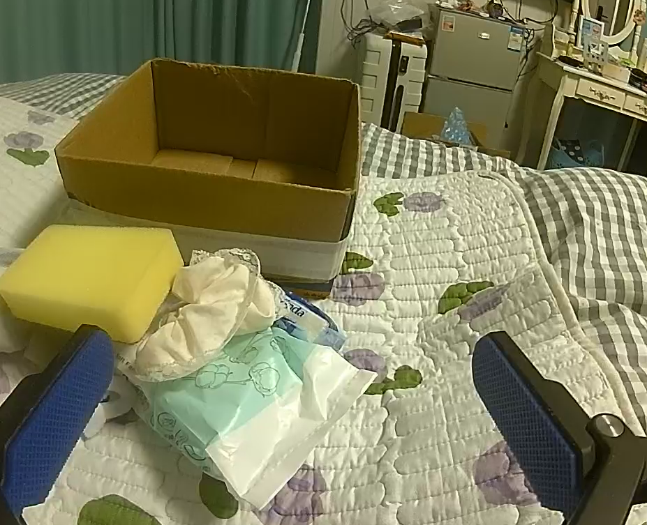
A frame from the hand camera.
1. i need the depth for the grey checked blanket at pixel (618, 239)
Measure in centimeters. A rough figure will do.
32 centimetres.
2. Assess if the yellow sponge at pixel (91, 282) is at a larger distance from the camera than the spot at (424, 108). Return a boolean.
False
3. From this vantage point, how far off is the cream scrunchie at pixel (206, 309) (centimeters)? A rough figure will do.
22 centimetres.
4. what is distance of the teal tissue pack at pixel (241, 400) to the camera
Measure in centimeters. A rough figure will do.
20 centimetres.
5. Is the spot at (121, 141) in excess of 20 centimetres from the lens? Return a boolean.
True
